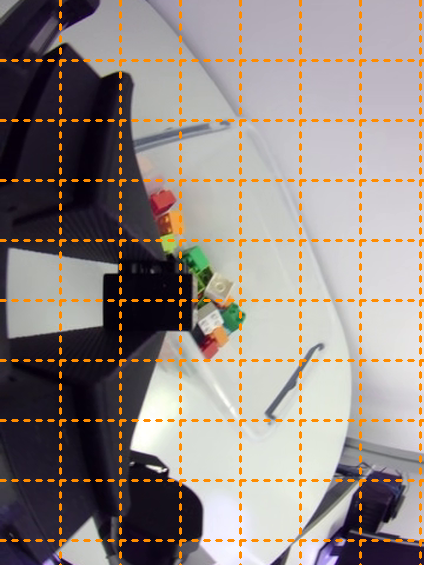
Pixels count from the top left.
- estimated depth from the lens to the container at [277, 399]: 10.3 inches
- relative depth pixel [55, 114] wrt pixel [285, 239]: -10.1 inches
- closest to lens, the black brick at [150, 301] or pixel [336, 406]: The black brick at [150, 301]
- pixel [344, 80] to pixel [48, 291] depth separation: 1.7 inches
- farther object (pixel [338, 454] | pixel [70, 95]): Pixel [338, 454]
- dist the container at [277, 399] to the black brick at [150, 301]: 8.9 inches
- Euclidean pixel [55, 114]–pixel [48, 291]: 11.5 inches
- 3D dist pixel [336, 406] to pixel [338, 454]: 8.8 inches
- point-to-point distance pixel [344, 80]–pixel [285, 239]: 12.9 inches
